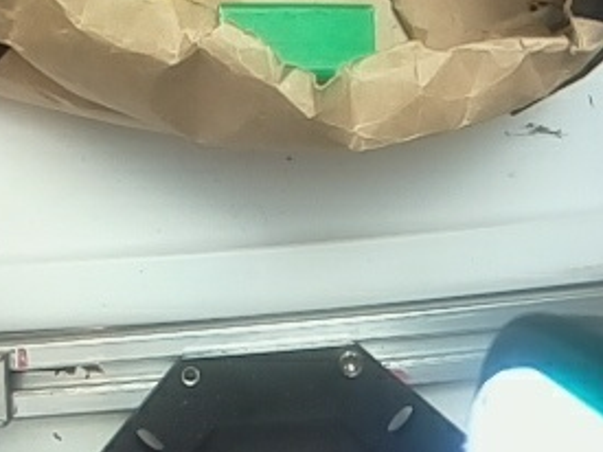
(1) How far off is the surface at x=593, y=295 from the surface at x=413, y=172? Round it.
Solution: That's roughly 4 in.
(2) Need depth of the surface at x=99, y=137 from the camera. Round it.
Solution: The depth is 11 in.
(3) Judging from the image, how far is the surface at x=99, y=137 from the surface at x=476, y=148? Round it.
Solution: I get 6 in.
(4) Checking: how far is the surface at x=593, y=295 from my camera right now? Round it.
Solution: Around 13 in.
(5) Looking at this photo, what's the depth of the surface at x=301, y=165? Round it.
Solution: The depth is 12 in.
(6) how far away is the surface at x=323, y=198 from the camera in this shot
Round it.
Solution: Maybe 12 in.
(7) does the surface at x=312, y=163 exceed 20 in in distance from the camera
Reply YES or NO.
Solution: NO.
(8) Is the surface at x=476, y=148 less than 5.7 in out from the lens? Reply YES or NO.
Solution: NO.
